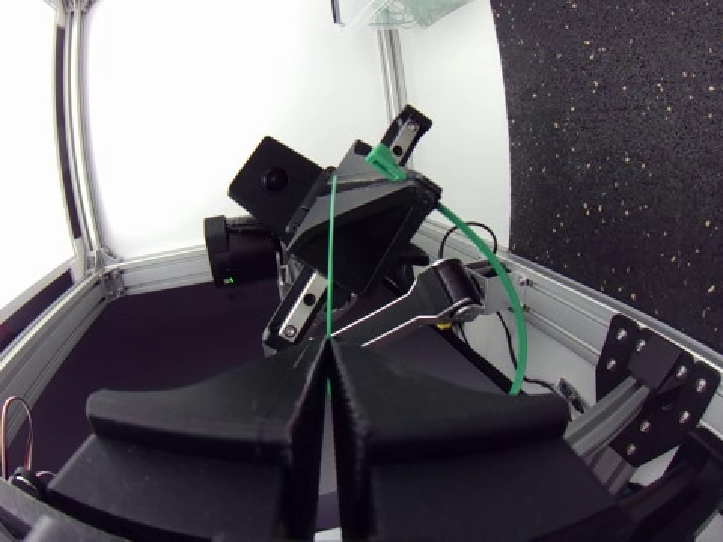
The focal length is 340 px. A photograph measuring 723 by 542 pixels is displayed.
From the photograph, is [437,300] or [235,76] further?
[235,76]

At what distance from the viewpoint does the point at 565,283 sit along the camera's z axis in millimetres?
384

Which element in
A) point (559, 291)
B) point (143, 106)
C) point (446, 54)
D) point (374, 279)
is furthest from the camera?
point (143, 106)

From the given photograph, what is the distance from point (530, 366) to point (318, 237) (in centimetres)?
49.4

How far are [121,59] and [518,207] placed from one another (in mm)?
851

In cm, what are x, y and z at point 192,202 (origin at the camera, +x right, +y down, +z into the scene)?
(-37.3, -15.0, 68.0)

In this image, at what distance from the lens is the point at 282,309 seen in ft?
0.611

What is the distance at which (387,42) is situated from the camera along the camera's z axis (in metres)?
0.668

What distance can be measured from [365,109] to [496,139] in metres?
0.369

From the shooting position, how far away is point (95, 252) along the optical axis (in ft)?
1.928

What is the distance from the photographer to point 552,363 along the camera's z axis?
457 mm

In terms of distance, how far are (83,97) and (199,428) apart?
0.862 metres

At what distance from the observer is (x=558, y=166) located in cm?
37.1

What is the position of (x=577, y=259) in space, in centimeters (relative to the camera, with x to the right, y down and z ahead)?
(27.6, -1.1, 37.5)

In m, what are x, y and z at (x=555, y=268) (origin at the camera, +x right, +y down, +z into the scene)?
(0.266, 0.000, 0.416)

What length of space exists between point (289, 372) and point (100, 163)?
2.625 feet

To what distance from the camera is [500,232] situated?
0.535 meters

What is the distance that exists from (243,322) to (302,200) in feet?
8.407

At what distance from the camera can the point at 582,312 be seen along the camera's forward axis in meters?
0.356

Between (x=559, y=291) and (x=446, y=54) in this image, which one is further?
(x=446, y=54)

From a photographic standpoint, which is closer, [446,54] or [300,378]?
[300,378]

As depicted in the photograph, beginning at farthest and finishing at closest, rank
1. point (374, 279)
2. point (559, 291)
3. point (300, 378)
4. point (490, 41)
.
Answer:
point (490, 41) > point (559, 291) > point (374, 279) > point (300, 378)

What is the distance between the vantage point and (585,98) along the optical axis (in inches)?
11.61
